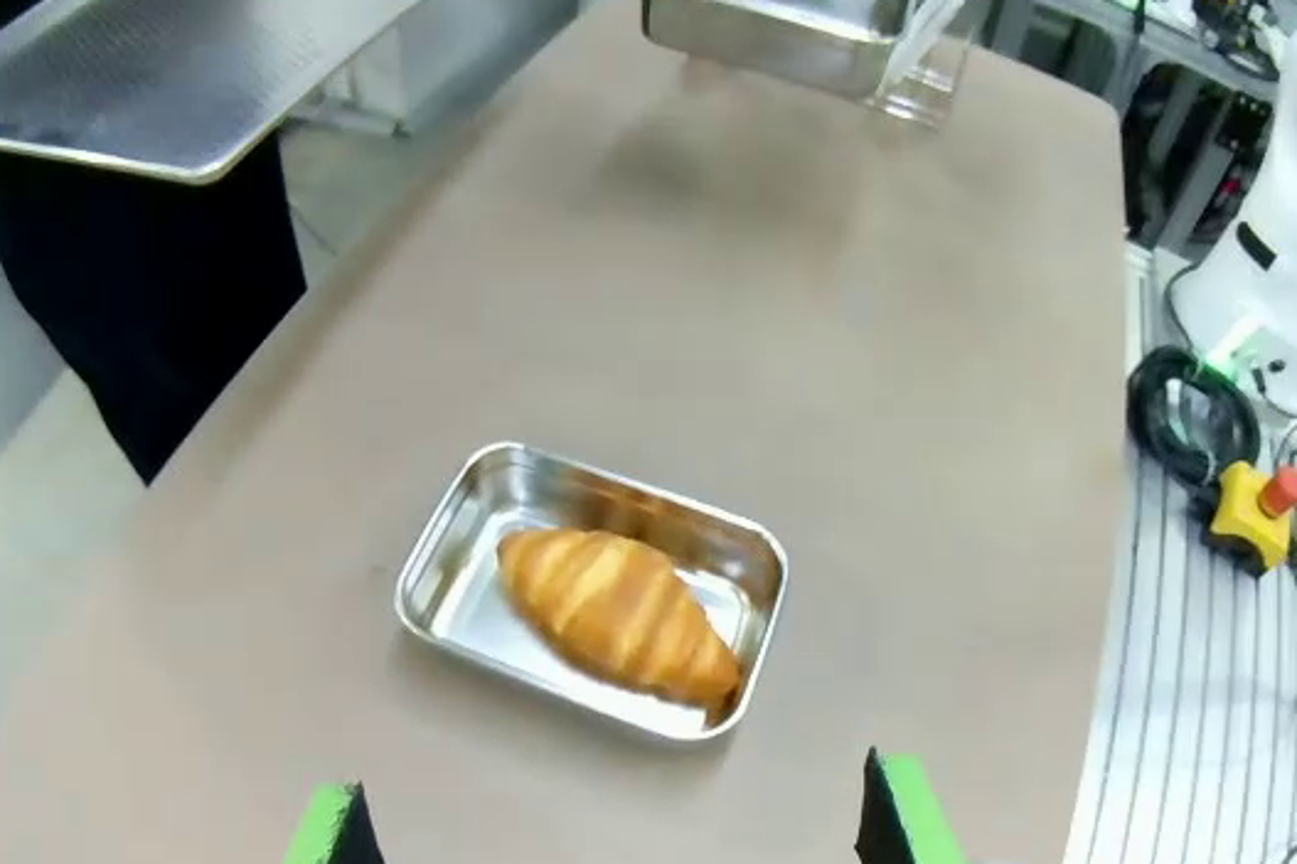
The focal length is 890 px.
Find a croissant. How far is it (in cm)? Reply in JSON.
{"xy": [606, 596], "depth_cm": 45.9}
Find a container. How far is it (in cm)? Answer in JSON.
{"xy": [513, 486], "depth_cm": 51.3}
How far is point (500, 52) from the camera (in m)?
2.39
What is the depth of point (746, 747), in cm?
46.3
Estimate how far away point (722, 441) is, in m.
0.57
